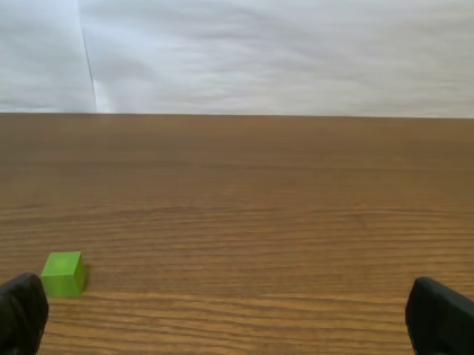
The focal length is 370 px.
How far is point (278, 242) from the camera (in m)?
0.366
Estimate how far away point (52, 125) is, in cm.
59.1
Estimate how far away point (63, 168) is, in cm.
48.2
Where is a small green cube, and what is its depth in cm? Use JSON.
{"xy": [64, 273], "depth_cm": 29.5}
